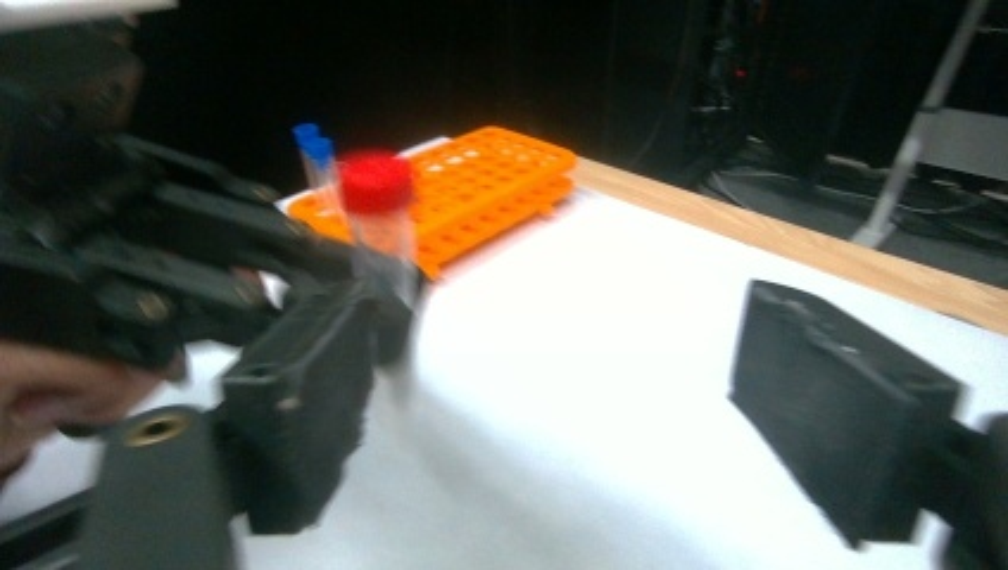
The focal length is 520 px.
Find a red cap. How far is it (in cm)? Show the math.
Pixel: (376, 172)
Endpoints: (341, 181), (410, 181)
Size in the image = 410 - 341 = 69 px
Real size ≈ 1.7 cm
Distance from the camera = focal length × real size / size in the image = 520 × 1.7 / 69 = 12.8 cm
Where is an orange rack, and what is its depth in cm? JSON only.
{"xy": [490, 181], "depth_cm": 44.9}
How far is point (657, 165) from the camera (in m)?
1.61
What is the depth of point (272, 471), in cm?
6.9
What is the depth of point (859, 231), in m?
1.54
